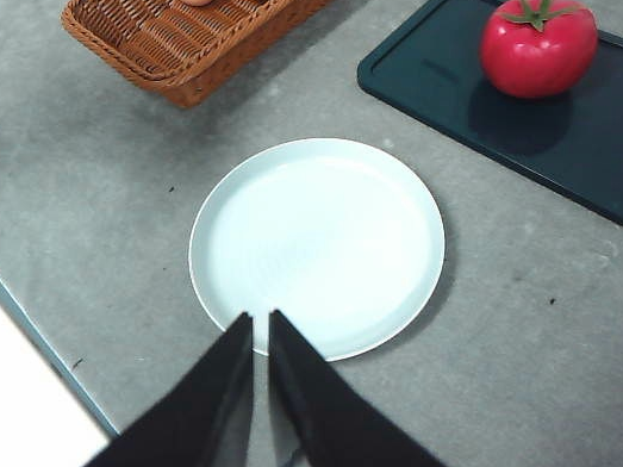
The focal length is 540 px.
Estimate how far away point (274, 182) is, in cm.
44.4
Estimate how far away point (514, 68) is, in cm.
40.5
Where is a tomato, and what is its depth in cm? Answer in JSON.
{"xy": [537, 45], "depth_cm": 39.2}
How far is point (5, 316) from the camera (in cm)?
43.3
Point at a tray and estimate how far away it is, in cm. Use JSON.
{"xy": [583, 143], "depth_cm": 40.5}
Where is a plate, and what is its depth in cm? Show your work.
Position in the image: (317, 246)
Edges: (191, 231), (443, 263)
Size in the image = √((443 - 191)² + (263 - 231)²) = 254 px
Real size ≈ 18.6 cm
Depth = focal length · real size / size in the image = 540 · 18.6 / 254 = 39.5 cm
